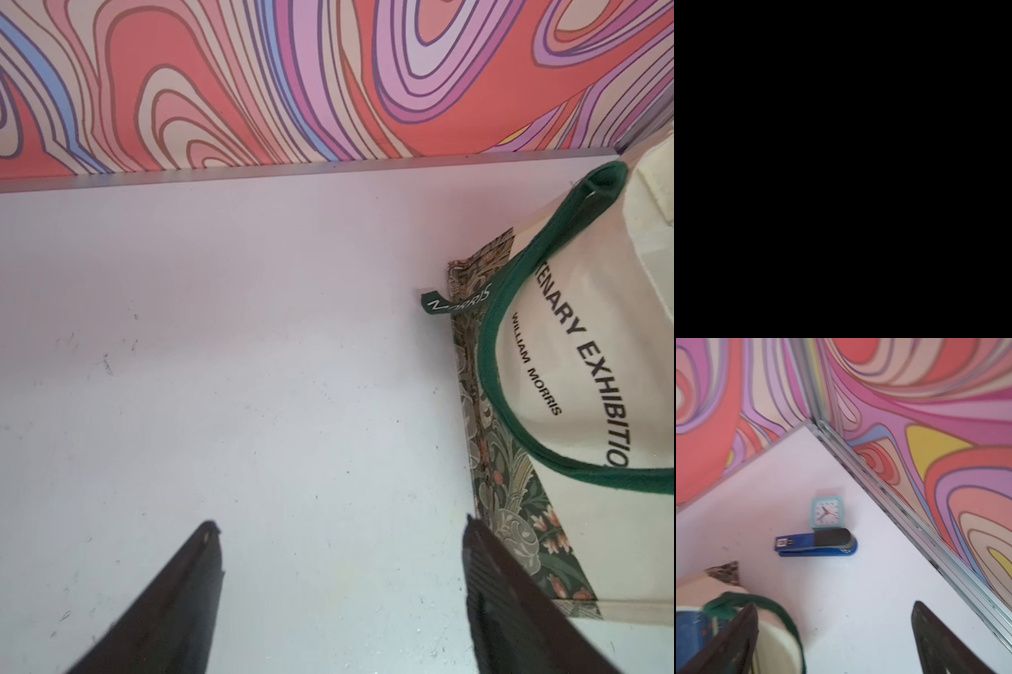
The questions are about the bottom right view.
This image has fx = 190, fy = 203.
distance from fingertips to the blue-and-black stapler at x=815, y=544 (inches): 9
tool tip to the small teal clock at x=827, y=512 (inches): 11
